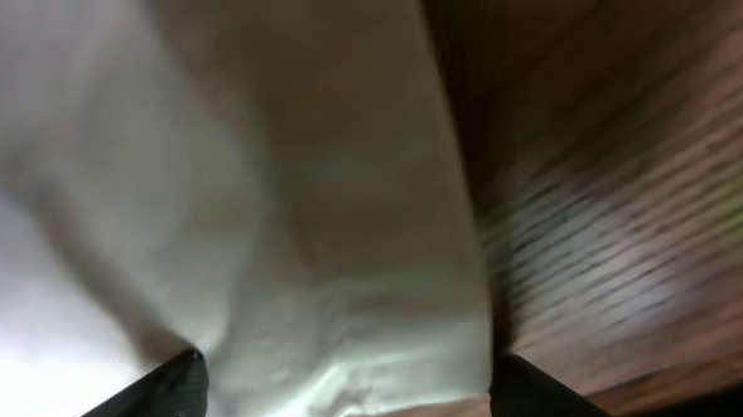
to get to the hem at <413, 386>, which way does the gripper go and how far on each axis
1.6cm to the right, 0.7cm down, 0.4cm forward
